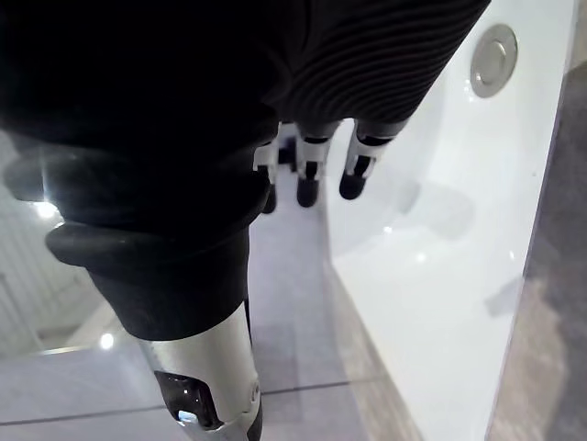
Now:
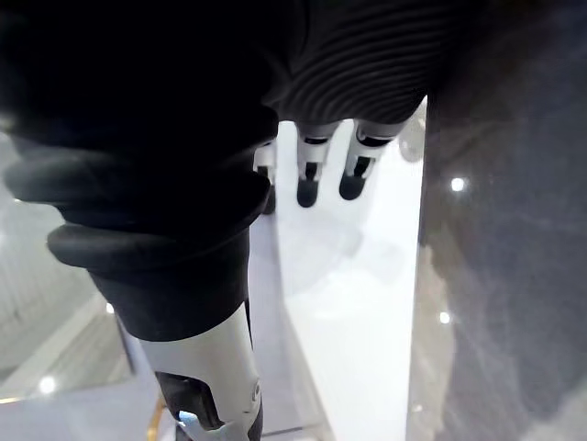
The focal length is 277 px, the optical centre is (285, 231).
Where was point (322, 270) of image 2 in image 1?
[373, 228]
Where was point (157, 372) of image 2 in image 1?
on the gripper
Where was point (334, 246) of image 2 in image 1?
[387, 201]
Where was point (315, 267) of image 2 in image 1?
[366, 225]
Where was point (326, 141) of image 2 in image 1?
on the gripper
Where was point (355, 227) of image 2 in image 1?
[413, 178]
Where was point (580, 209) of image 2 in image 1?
out of view
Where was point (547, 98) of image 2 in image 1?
out of view
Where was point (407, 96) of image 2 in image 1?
on the gripper
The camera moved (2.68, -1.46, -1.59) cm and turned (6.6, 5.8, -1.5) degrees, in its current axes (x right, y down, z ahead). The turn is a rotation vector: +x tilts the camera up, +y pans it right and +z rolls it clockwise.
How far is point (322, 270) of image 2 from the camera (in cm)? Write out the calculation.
Same point in image 1: (373, 228)
Lens distortion: small
Corrected for the turn = (373, 228) rotated by (-6.6, -5.8, 1.5) degrees = (343, 262)
Parallax in x = 343 - 322 = 21 px
Pixels from centre = 343 - 285 = 58 px
Depth = (focal length * move right - pixels from centre * move ahead) / parallax = (277 * 2.68 - 58 * (-1.59)) / 21 = (742.36 - (-92.22)) / 21 = 834.58 / 21 = 39.7 cm
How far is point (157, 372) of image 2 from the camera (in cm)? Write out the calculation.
Same point in image 1: it moves with the camera, so can't triangulate
Depth by eye: about 8.1 cm
